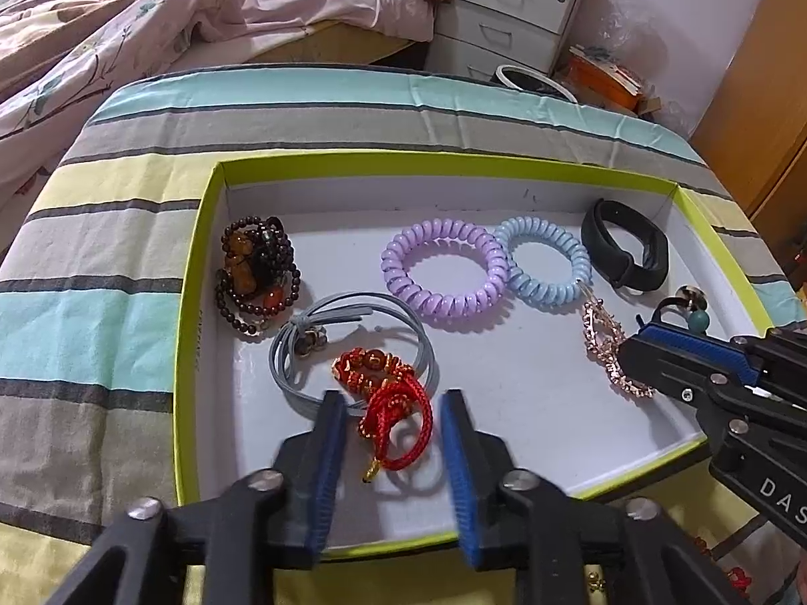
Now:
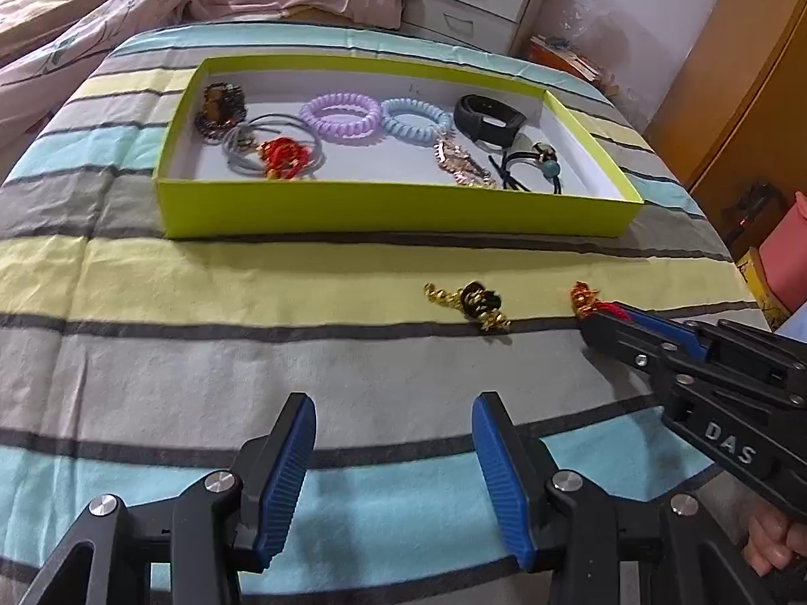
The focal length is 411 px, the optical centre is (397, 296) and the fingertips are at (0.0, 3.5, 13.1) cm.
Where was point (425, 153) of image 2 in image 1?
[567, 329]
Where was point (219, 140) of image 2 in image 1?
[261, 333]
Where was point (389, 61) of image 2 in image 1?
[491, 154]
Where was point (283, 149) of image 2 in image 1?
[388, 393]
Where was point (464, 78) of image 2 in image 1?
[588, 177]
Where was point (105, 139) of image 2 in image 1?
[79, 319]
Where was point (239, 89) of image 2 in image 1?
[280, 231]
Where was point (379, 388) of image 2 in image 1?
out of view
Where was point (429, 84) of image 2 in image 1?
[547, 188]
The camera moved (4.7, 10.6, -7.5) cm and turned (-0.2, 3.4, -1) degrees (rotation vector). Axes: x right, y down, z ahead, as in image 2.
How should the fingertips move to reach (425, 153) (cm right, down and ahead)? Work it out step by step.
Match in image 1: (567, 329)
Lens distortion: small
Without the rotation = (567, 329) rotated by (0.2, -3.4, 1) degrees = (538, 330)
Disparity in y = 330 - 153 = 177 px
Pixels from centre = 330 - 296 = 34 px
Depth = (focal length * move down - pixels from centre * move ahead) / disparity = (411 * 10.6 - 34 * (-7.5)) / 177 = (4356.6 - (-255)) / 177 = 4611.6 / 177 = 26.1 cm
Right of the camera: about 1.9 cm
Down from the camera: about -9.5 cm
Offset = (right, down, depth) - fingertips = (1.9, -9.5, 26.1) - (0.0, 3.5, 13.1) = (1.9, -13.0, 13.0) cm
Would closing now pinch that exact spot? no
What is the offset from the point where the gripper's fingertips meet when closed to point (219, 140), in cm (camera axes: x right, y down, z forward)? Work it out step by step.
Match in image 1: (261, 333)
Lens distortion: too large to triangulate
Estimated depth: about 22.0 cm
Right of the camera: about -10.8 cm
Down from the camera: about -9.5 cm
Offset = (right, down, depth) - fingertips = (-10.8, -9.5, 22.0) - (0.0, 3.5, 13.1) = (-10.8, -13.0, 8.9) cm
Would closing now pinch that exact spot? no
